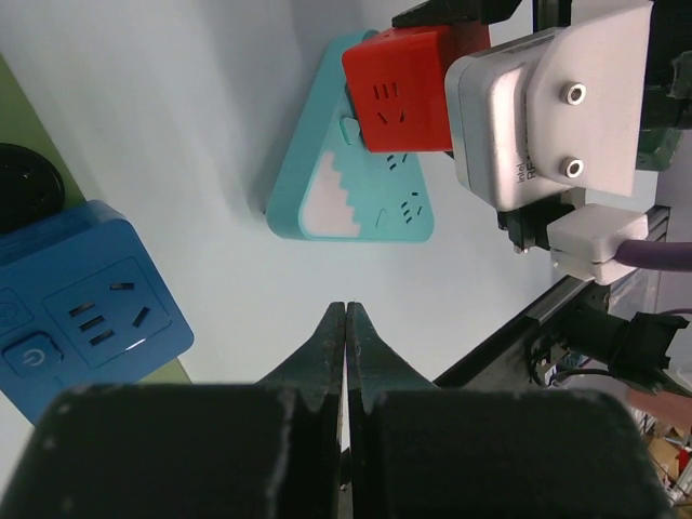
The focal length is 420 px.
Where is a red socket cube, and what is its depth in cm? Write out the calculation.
Location: (395, 70)
Edge pixels: (414, 28), (423, 151)
Apparent size = sqrt((423 - 414)^2 + (151 - 28)^2) = 123 px
Physical size ≈ 5.8 cm
Distance = focal length * physical size / apparent size = 420 * 5.8 / 123 = 19.8 cm
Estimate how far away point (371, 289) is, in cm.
34.0
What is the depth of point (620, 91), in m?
0.123
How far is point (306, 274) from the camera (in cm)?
29.9
